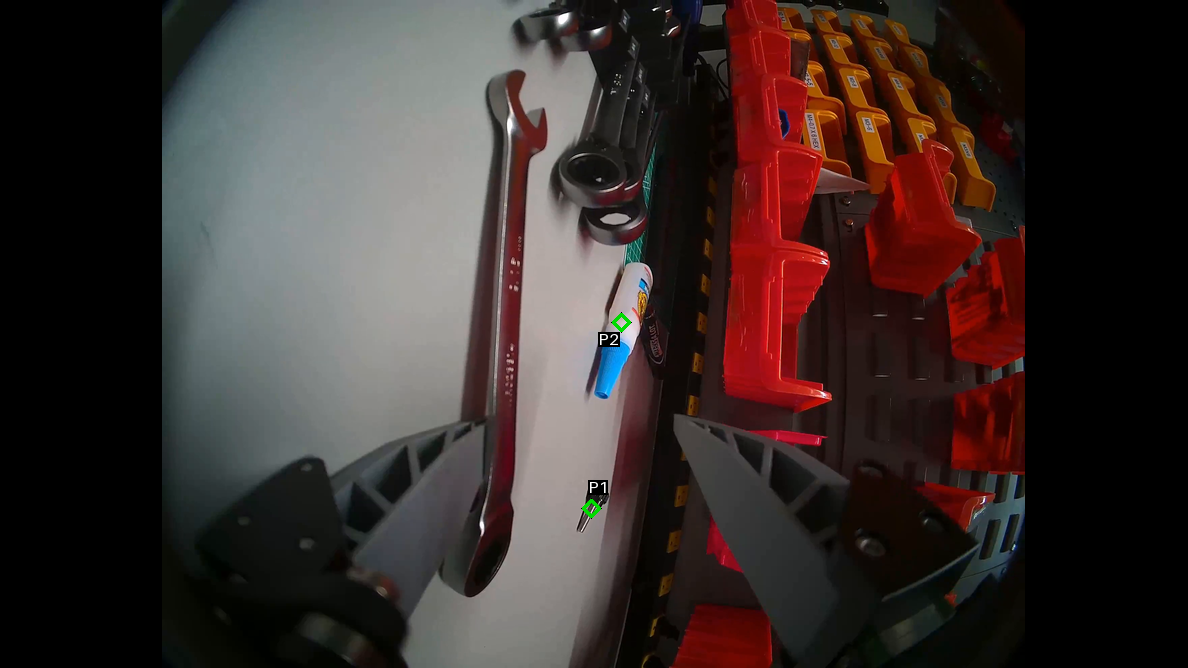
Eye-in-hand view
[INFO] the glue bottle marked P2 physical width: 24 millimetres
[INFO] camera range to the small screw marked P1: 219 millimetres
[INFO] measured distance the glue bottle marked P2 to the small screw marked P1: 130 millimetres
